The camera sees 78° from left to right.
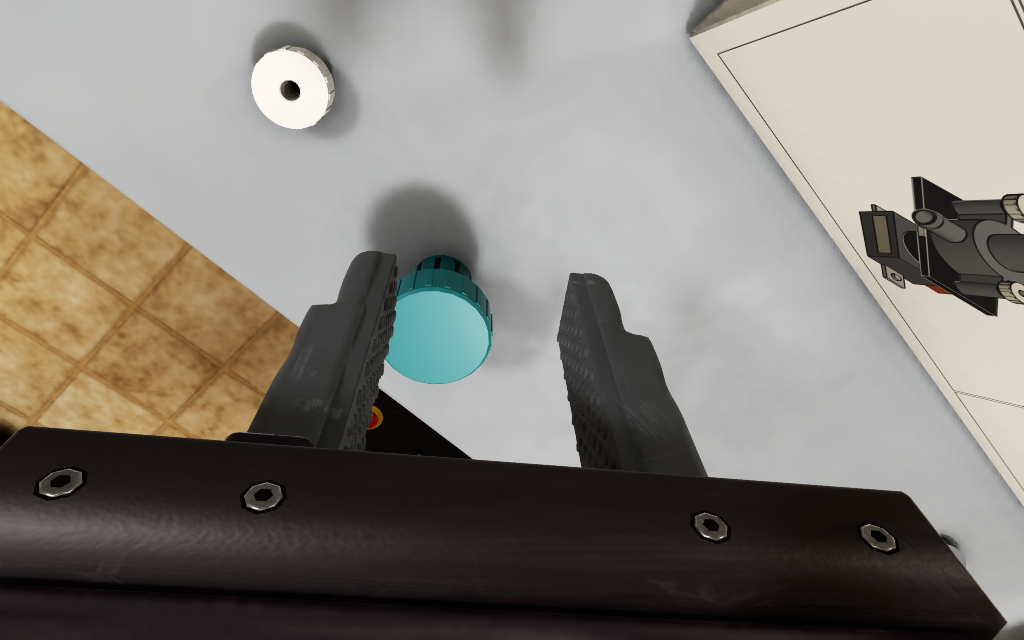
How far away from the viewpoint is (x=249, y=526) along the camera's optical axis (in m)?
0.065

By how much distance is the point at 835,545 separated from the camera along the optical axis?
0.239 ft

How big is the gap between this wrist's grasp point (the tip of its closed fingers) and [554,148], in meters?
0.102

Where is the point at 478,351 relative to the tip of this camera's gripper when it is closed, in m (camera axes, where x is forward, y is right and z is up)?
(0.069, -0.004, -0.018)

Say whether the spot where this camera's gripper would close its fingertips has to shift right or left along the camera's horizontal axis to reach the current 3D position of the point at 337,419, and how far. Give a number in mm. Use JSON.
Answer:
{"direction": "left", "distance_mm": 20}

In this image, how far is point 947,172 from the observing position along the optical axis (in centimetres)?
19.3

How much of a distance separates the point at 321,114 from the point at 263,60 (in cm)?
2.4

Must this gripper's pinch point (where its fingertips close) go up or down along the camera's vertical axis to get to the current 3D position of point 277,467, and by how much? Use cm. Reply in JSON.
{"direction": "down", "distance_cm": 2.3}

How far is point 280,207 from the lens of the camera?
9.85 inches

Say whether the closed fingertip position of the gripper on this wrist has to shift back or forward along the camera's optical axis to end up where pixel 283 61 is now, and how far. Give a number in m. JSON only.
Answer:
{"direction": "forward", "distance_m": 0.046}

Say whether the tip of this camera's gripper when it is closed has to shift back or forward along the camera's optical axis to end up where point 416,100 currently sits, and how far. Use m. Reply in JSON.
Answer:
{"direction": "forward", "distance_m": 0.068}

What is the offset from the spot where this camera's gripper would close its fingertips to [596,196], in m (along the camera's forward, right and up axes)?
(0.089, 0.042, 0.044)

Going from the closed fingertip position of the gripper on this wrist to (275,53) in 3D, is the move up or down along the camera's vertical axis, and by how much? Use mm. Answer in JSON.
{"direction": "up", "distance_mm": 82}

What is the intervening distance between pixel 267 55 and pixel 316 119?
25 mm

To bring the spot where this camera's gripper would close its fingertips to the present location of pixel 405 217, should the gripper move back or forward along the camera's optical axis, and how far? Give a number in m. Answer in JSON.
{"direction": "forward", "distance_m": 0.090}

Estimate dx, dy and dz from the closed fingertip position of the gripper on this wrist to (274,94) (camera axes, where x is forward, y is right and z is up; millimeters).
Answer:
(52, -73, 71)

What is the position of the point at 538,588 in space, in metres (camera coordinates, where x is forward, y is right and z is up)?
(0.063, 0.003, -0.027)

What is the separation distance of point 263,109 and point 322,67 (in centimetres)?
2.5

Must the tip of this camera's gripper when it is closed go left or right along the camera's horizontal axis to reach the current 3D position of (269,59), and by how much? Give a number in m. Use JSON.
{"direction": "left", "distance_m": 0.073}

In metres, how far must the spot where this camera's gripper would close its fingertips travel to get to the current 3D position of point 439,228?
0.101
